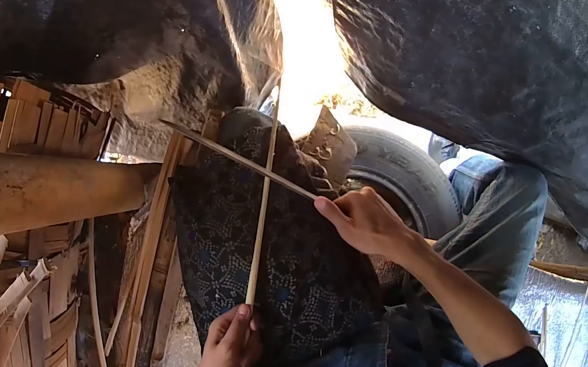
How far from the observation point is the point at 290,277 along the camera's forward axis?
1.163 feet

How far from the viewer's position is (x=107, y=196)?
343 millimetres

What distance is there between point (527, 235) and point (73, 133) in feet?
2.35

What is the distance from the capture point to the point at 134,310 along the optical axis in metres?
0.48

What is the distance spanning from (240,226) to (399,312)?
0.869ft

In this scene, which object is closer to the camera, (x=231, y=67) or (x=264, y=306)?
(x=264, y=306)

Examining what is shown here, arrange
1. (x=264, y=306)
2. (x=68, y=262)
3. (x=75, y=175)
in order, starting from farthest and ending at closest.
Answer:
(x=68, y=262), (x=264, y=306), (x=75, y=175)

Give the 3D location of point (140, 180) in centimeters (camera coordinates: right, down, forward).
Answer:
(-23.4, -0.2, 42.1)

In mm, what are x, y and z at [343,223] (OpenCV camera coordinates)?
(62, 51, 379)

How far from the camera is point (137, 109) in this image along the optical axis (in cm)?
62.6

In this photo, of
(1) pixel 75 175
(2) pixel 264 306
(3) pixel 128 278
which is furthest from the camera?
(3) pixel 128 278

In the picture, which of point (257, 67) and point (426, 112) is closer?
point (426, 112)

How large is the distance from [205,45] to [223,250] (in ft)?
0.93

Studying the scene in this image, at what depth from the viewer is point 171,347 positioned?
1.623 ft

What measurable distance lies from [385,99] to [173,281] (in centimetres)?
49.5

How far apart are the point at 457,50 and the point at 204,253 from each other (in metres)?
0.40

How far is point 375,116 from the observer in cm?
100.9

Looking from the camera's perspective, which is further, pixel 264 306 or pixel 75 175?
pixel 264 306

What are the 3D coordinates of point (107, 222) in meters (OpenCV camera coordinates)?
(-0.384, 0.086, 0.539)

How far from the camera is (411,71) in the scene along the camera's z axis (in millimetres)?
376

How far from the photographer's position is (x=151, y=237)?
0.48 m

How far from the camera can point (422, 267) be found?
0.34 metres

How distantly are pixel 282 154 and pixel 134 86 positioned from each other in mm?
415
